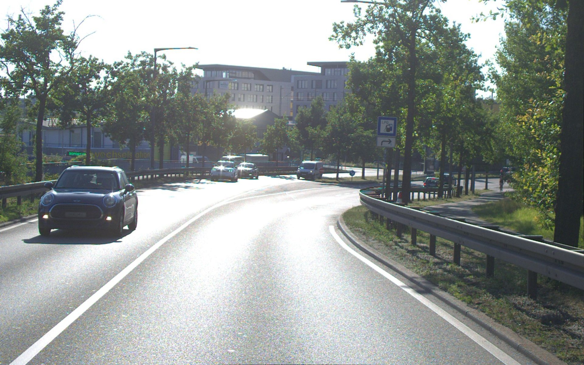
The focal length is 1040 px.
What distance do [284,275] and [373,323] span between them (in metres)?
4.50

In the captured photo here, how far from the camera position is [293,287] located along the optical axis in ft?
41.5

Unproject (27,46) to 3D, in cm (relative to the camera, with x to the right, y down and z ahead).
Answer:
(-846, -426, 3364)

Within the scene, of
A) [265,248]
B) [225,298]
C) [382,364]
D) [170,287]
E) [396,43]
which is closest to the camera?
[382,364]

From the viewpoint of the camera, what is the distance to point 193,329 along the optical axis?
9824 millimetres

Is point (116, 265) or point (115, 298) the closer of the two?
point (115, 298)

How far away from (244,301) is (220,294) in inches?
26.5

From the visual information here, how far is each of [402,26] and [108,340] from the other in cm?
1590

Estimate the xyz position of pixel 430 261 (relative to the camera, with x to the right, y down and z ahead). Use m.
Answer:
(2.14, 1.25, 15.92)

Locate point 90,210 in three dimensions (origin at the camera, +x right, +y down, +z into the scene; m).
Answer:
(-4.17, 0.66, 21.77)

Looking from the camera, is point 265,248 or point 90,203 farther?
point 90,203

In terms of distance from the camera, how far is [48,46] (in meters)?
34.4

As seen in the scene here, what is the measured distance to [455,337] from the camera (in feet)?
31.1

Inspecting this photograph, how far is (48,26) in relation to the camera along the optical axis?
3610cm

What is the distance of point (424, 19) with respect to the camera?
78.8ft

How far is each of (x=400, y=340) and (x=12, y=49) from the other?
27413mm

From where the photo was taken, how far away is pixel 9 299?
1159 centimetres

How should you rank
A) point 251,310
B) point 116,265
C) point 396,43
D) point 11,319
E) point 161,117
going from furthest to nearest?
point 161,117 → point 396,43 → point 116,265 → point 251,310 → point 11,319

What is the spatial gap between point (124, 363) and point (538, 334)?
366 centimetres

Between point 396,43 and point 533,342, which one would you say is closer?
point 533,342

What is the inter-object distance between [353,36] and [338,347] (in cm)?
1557

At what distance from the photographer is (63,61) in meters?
36.0

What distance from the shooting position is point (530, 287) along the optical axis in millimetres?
12393
